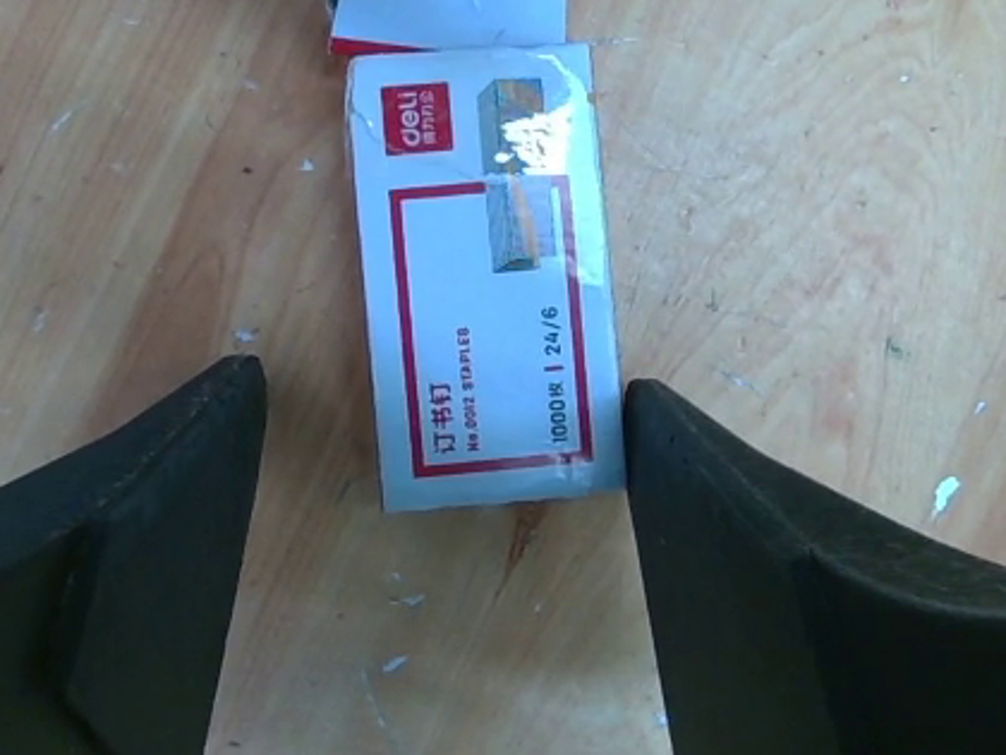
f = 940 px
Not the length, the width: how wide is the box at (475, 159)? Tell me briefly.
The box at (475, 159): about 4 cm.
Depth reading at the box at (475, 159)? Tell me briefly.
14 cm.
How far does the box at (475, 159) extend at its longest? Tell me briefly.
That's around 7 cm.
